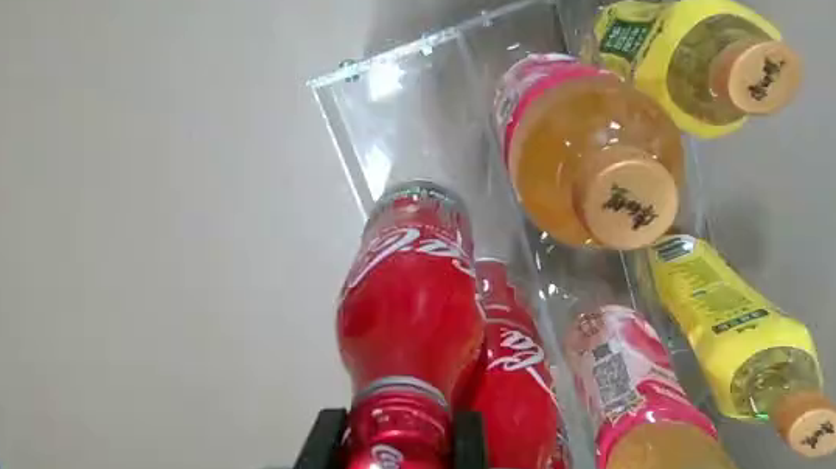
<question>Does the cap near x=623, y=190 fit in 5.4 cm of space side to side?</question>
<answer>Yep</answer>
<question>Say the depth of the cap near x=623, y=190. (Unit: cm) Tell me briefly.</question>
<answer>The camera sees the cap near x=623, y=190 at a depth of 18.0 cm.</answer>
